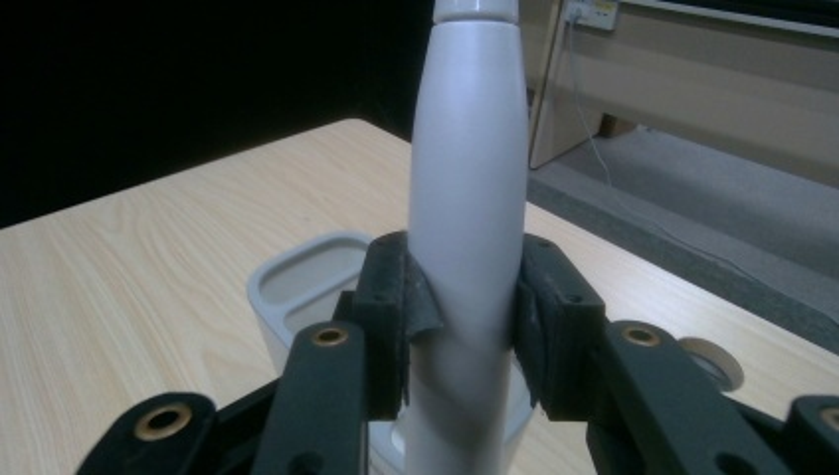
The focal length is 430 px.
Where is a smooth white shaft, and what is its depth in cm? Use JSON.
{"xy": [469, 125], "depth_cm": 8.2}
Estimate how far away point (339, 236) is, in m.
0.251
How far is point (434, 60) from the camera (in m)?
0.084
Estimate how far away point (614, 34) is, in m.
1.259
